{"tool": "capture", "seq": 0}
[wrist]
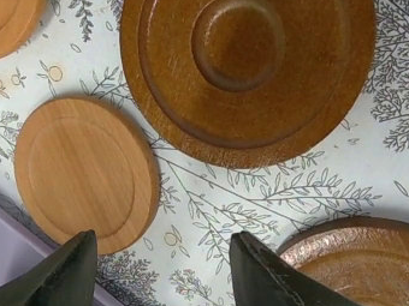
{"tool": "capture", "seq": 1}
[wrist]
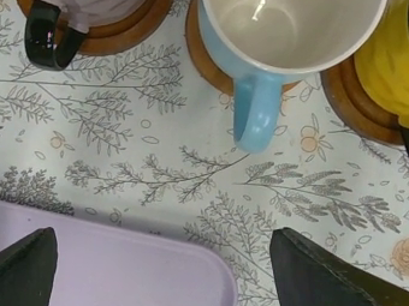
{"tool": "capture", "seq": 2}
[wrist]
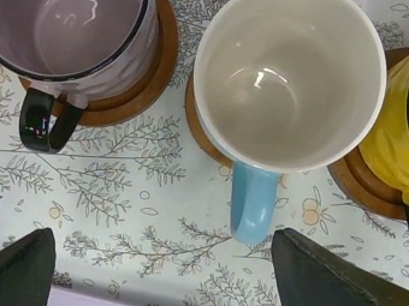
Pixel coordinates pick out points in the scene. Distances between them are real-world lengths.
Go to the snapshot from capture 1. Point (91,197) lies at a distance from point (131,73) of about nine centimetres.
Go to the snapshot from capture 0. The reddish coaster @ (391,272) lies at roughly twenty centimetres from the camera.
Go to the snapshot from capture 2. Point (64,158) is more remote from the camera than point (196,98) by eleven centimetres.
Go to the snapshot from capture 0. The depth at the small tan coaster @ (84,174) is twenty-five centimetres.
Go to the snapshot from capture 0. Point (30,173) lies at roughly twenty-six centimetres from the camera.
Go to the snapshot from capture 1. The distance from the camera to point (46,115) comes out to thirty-one centimetres.
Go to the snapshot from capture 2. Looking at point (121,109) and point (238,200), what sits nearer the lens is point (238,200).
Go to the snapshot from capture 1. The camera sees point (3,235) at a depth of thirty-one centimetres.
